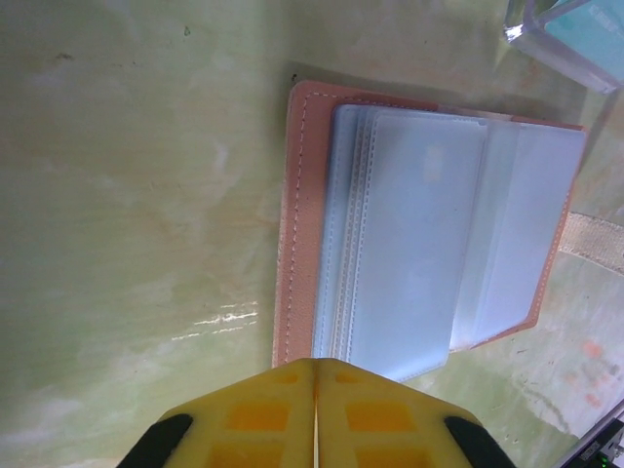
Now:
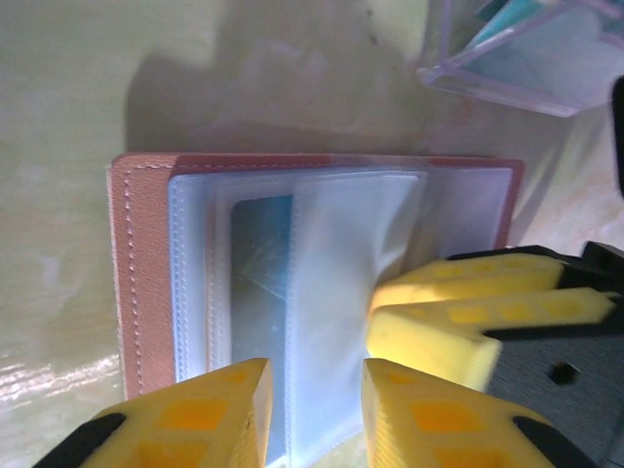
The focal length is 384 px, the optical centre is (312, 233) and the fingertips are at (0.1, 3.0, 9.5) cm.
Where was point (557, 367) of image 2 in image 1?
out of view
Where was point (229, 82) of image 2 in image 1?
[371, 8]
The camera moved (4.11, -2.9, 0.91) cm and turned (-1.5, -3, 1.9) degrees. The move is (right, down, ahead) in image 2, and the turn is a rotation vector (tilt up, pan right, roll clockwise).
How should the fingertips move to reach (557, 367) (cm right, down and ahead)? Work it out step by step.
Same point in image 1: out of view, so can't triangulate
Depth by eye ≈ 8.8 cm
Right of the camera = (x − centre x) × depth ÷ focal length = (557 − 312) × 8.8 ÷ 384 = 5.6 cm
Down from the camera = (y − centre y) × depth ÷ focal length = (367 − 233) × 8.8 ÷ 384 = 3.1 cm
Offset = (right, down, depth) − fingertips = (5.6, 3.1, 8.8) − (0.1, 3.0, 9.5) = (5.5, 0.1, -0.7) cm
Between the fingers? no
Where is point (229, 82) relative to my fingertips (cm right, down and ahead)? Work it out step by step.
Same point in image 1: (371, 8)
Lens distortion: small
With the camera's turn undone = (371, 8) rotated by (1.5, 3, -1.9) degrees = (385, -10)
Shift in x = 385 − 229 = 156 px
Pixels from centre = 385 − 312 = 73 px
Depth = (focal length × move right − pixels from centre × move ahead) ÷ shift = (384 × 4.11 − 73 × 0.91) ÷ 156 = (1578.24 − 66.43) ÷ 156 = 1511.81 ÷ 156 = 9.7 cm
Right of the camera = (x − centre x) × depth ÷ focal length = (229 − 312) × 9.7 ÷ 384 = -2.1 cm
Down from the camera = (y − centre y) × depth ÷ focal length = (82 − 233) × 9.7 ÷ 384 = -3.8 cm
Offset = (right, down, depth) − fingertips = (-2.1, -3.8, 9.7) − (0.1, 3.0, 9.5) = (-2.2, -6.8, 0.2) cm
Between the fingers? no
